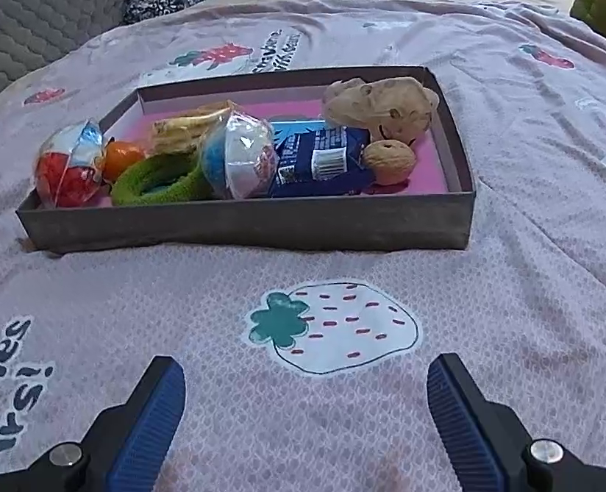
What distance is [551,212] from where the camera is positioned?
0.825 feet

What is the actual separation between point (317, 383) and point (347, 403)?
1.5 cm

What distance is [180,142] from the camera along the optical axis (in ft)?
1.02

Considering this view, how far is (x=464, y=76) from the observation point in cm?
44.6

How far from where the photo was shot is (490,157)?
31.3 centimetres

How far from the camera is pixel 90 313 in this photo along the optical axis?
0.740ft

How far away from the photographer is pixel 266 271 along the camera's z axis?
0.24 meters

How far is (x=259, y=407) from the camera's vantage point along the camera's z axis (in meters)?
0.17

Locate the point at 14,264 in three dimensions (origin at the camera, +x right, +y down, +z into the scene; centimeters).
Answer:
(-19.9, 1.3, 26.6)

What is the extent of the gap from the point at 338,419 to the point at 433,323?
64mm

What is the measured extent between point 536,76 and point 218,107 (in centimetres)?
34.7

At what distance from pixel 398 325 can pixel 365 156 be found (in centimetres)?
12.7

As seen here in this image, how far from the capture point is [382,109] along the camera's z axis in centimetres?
29.6

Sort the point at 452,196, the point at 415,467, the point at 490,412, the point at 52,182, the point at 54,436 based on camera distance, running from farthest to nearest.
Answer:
the point at 52,182 → the point at 452,196 → the point at 54,436 → the point at 415,467 → the point at 490,412

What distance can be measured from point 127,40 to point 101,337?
740 millimetres

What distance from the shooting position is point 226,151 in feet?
0.84

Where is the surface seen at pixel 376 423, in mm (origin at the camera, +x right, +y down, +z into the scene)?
(27, 65, 156)

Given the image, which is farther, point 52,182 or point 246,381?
point 52,182

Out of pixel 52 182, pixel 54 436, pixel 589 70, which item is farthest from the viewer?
pixel 589 70

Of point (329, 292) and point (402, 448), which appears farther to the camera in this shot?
point (329, 292)

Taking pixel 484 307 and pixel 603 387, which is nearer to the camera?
pixel 603 387

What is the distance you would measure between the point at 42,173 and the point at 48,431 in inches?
7.20

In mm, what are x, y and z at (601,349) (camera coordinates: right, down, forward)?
(131, 46, 164)
